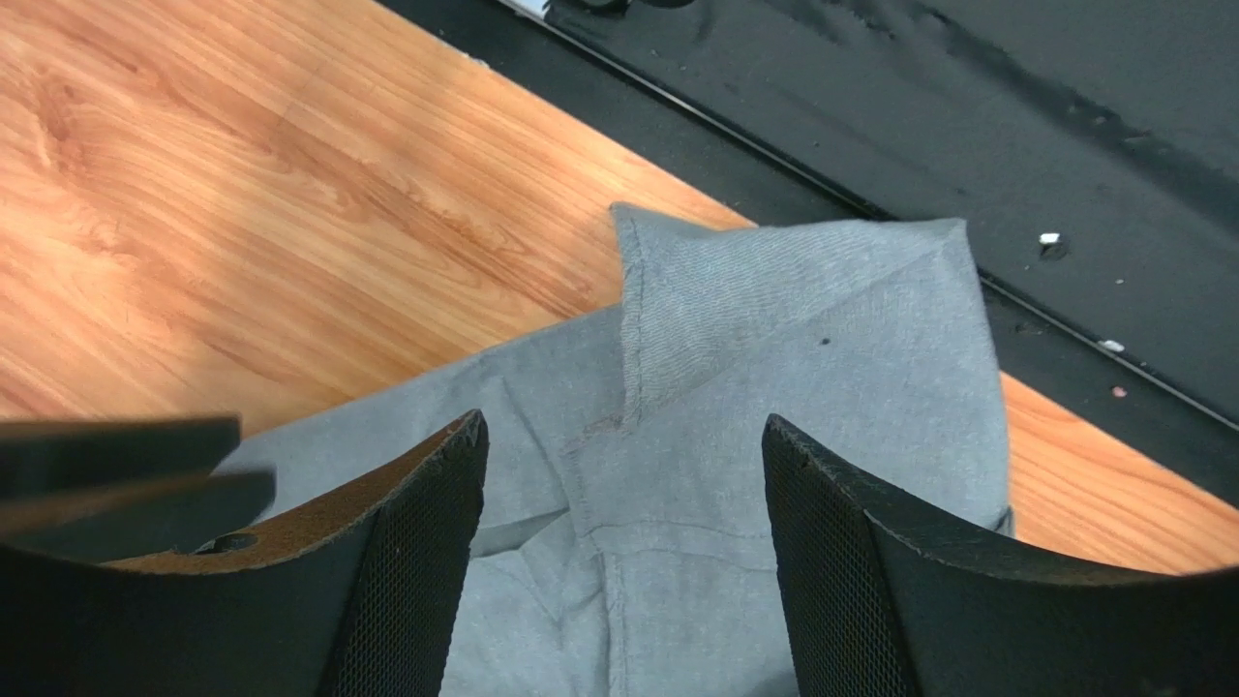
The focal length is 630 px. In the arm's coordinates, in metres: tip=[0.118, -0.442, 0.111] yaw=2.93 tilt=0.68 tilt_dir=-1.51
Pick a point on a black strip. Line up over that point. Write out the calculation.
Black strip: pixel (1018, 117)
Spot straight below the gripper: (678, 354)
Gap right in the image ≈ 0.109 m
Gap up in the image ≈ 0.083 m
Image right, in the arm's axes = (cos(yaw), sin(yaw)) = (cos(2.93), sin(2.93)) = (-0.978, 0.210)
Image up, in the arm's axes = (-sin(yaw), cos(yaw)) = (-0.210, -0.978)
Move = gap right × image right + gap up × image up = 0.109 × (-0.978, 0.210) + 0.083 × (-0.210, -0.978) = (-0.124, -0.058) m
New position = tip + move = (0.118, -0.442) + (-0.124, -0.058) = (-0.006, -0.500) m
Length of the move = √((-0.124)² + (-0.058)²) = 0.137 m
Already lined up (within 0.02 m)? 0.137 ≥ 0.02, so no
